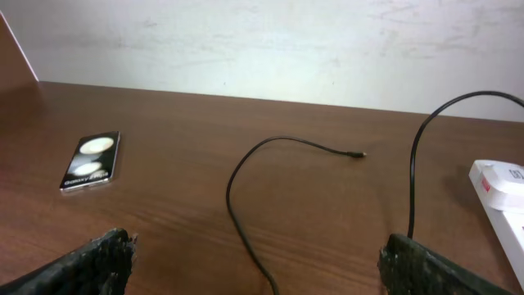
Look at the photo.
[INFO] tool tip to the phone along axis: 287mm
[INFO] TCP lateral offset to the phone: left: 267mm
